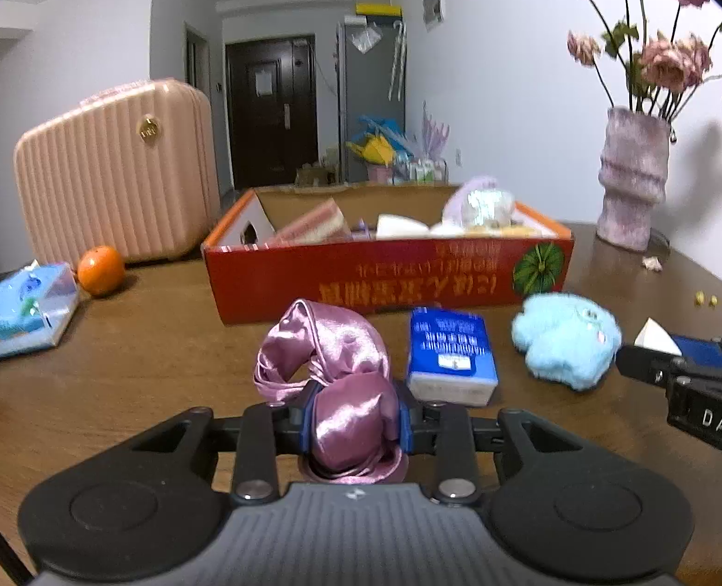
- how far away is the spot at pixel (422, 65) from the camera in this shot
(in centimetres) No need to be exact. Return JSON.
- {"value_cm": 209}
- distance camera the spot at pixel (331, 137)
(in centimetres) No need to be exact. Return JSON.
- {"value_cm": 434}
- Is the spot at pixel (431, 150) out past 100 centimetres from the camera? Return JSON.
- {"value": true}
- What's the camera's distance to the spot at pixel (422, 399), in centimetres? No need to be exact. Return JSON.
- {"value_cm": 20}
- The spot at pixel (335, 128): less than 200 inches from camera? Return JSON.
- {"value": true}
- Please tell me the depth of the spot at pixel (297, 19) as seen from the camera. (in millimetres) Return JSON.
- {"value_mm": 3406}
